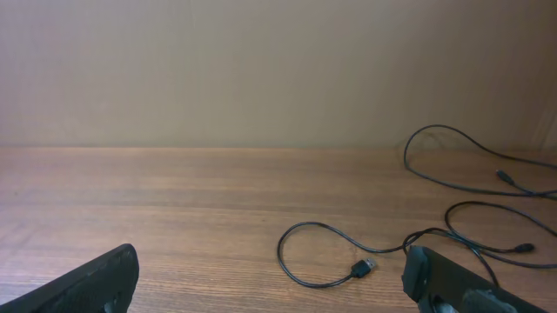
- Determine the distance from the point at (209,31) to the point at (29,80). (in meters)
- 0.436 meters
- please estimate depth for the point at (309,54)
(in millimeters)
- 551 millimeters
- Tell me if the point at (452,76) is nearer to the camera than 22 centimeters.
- nope
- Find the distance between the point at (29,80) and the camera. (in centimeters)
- 62.6 centimeters
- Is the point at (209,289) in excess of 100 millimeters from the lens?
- yep
